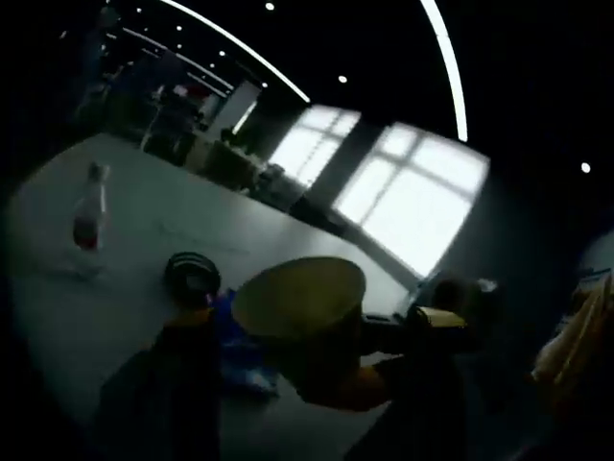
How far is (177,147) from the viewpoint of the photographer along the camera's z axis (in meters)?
2.209

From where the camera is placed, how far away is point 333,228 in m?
2.594

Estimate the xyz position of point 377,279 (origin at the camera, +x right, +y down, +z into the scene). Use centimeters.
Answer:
(44.2, 38.6, 136.3)

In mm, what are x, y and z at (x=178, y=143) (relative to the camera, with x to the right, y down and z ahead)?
(-1875, -1124, 2186)

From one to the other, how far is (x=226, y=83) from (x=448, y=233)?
612.5cm

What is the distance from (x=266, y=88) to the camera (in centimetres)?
479.9

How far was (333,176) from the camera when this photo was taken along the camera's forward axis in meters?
3.180

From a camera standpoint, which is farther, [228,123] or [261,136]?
[261,136]

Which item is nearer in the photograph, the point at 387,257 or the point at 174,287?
the point at 174,287

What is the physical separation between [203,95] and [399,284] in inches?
236.82

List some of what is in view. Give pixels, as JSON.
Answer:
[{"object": "blue pack", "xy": [238, 347]}, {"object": "cup", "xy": [312, 321]}, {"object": "bottle", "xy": [89, 221]}, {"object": "cable coil", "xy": [191, 277]}]

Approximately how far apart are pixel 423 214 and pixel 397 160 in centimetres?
87.6

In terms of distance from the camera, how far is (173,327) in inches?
2.74

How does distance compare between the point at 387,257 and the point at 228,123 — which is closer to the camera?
the point at 387,257

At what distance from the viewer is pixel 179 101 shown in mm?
3726

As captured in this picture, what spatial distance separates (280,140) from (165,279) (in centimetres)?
464.7

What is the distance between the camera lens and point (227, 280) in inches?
16.43

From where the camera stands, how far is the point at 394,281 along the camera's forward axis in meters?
1.688
